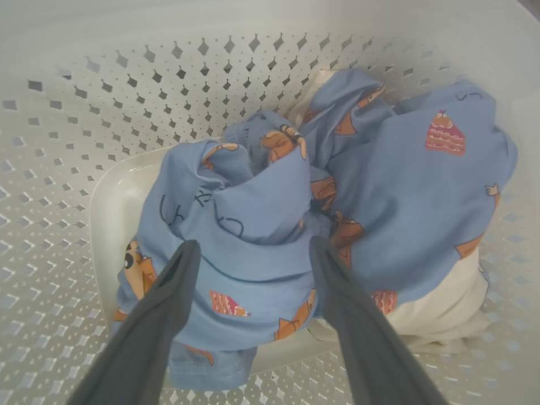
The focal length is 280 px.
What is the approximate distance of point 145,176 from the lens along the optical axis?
196 millimetres

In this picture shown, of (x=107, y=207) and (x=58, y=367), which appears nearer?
(x=58, y=367)

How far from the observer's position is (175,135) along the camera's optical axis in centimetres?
17.9

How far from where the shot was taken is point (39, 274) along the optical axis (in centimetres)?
14.5

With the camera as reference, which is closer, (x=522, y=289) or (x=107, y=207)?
(x=522, y=289)

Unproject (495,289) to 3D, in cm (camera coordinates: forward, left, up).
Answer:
(16.0, -12.9, -5.0)

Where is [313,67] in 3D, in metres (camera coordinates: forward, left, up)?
(0.144, -0.022, 0.071)

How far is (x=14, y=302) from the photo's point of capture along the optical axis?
128mm

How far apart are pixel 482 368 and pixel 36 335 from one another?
244mm

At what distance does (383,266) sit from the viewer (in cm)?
14.7

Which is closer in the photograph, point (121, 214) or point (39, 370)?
point (39, 370)

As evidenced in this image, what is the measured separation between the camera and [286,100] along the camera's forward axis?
0.16 meters

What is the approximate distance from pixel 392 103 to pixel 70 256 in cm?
21.8

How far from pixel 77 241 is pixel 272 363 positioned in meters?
0.17

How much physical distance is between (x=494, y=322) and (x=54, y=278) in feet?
0.83

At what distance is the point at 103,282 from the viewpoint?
0.629 ft

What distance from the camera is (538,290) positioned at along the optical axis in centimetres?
13.9
